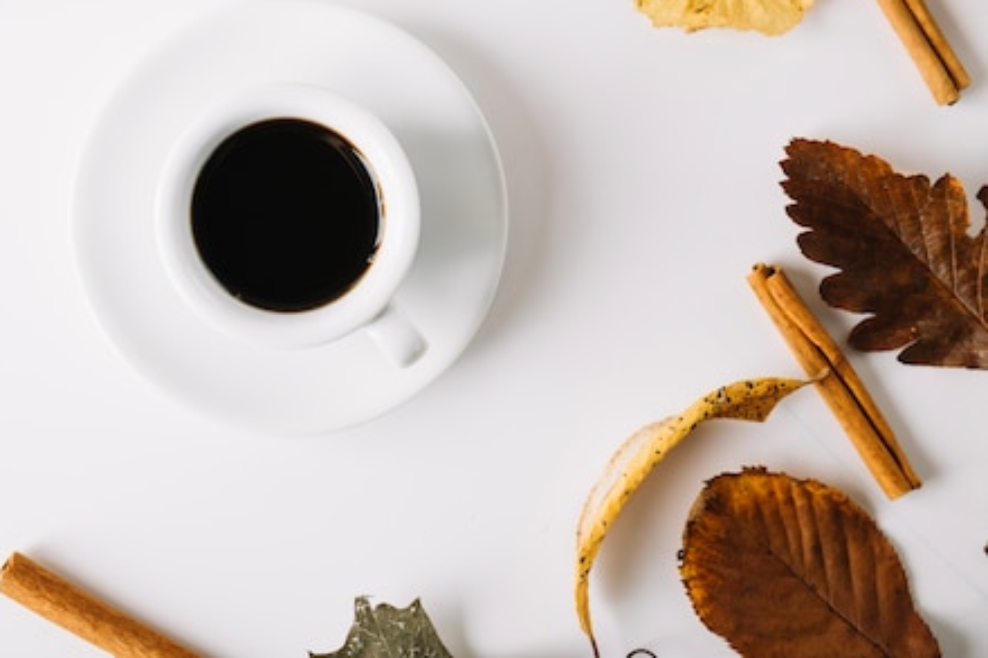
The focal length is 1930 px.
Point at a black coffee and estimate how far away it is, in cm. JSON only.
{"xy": [286, 214], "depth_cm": 61.0}
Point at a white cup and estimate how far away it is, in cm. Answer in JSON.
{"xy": [293, 221], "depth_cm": 61.0}
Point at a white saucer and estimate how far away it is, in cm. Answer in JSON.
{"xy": [360, 79], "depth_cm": 62.2}
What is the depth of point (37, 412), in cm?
65.2
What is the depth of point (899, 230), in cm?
63.3
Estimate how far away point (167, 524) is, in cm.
65.1
